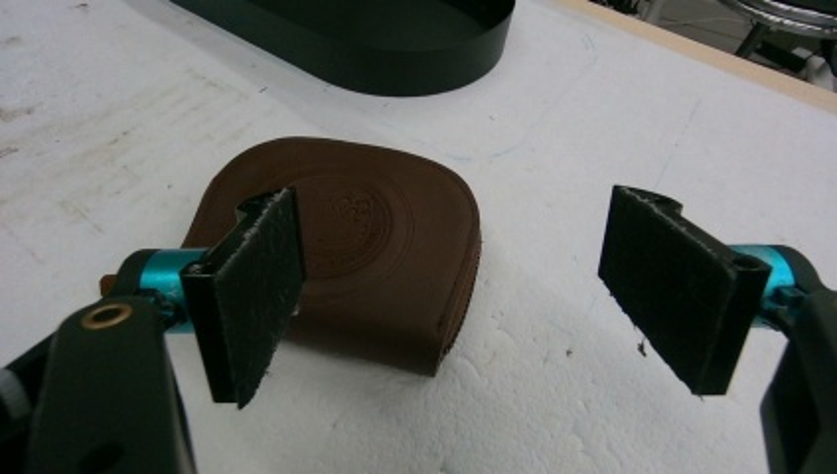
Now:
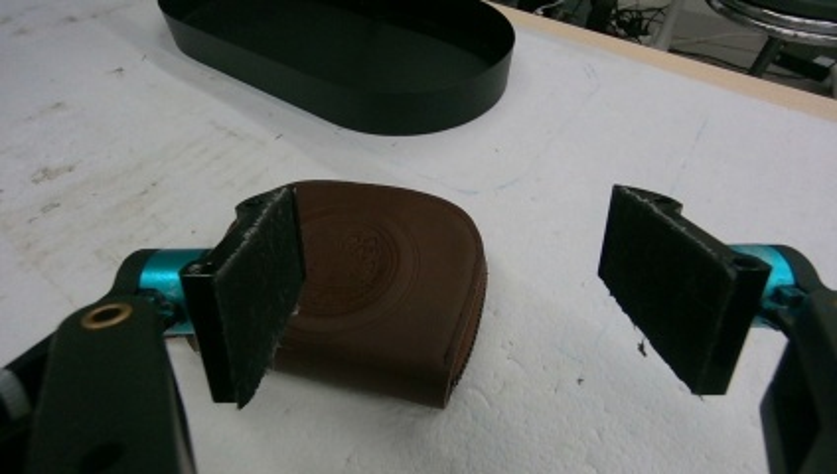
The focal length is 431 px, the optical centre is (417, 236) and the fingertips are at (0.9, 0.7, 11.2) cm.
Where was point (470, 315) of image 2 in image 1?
[464, 283]
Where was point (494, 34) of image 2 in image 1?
out of view
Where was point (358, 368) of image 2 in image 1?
[347, 334]
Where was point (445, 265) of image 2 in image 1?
[440, 232]
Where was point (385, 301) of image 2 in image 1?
[378, 266]
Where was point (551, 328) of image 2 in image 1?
[542, 300]
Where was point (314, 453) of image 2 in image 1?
[300, 418]
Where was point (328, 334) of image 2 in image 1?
[317, 298]
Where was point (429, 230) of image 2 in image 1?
[424, 195]
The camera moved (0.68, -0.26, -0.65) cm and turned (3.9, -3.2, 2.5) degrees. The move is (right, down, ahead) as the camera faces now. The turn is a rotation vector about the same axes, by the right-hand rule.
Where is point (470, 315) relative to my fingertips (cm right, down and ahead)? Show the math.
In image 1: (464, 283)
Lens distortion: small
With the camera's turn undone = (464, 283) rotated by (-3.9, 3.2, -2.5) degrees = (492, 311)
Parallax in x = 492 - 470 = 22 px
Pixels from centre = 492 - 417 = 75 px
Depth = (focal length * move right - pixels from centre * move ahead) / parallax = (431 * 0.68 - 75 * (-0.65)) / 22 = (293.08 - (-48.75)) / 22 = 341.83 / 22 = 15.5 cm
Right of the camera = (x - centre x) * depth / focal length = (470 - 417) * 15.5 / 431 = 1.9 cm
Down from the camera = (y - centre y) * depth / focal length = (315 - 236) * 15.5 / 431 = 2.8 cm
From the fingertips = (right, down, depth) - fingertips = (1.9, 2.8, 15.5) - (0.9, 0.7, 11.2) = (1.0, 2.1, 4.3) cm
Is that point where the fingertips would close? no
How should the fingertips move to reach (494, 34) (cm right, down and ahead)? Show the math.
In image 1: out of view, so can't triangulate
Depth ≈ 31.7 cm
Right of the camera = (x - centre x) * depth / focal length = (494 - 417) * 31.7 / 431 = 5.7 cm
Down from the camera = (y - centre y) * depth / focal length = (34 - 236) * 31.7 / 431 = -14.9 cm
From the fingertips = (right, down, depth) - fingertips = (5.7, -14.9, 31.7) - (0.9, 0.7, 11.2) = (4.8, -15.6, 20.5) cm
Is that point where the fingertips would close? no
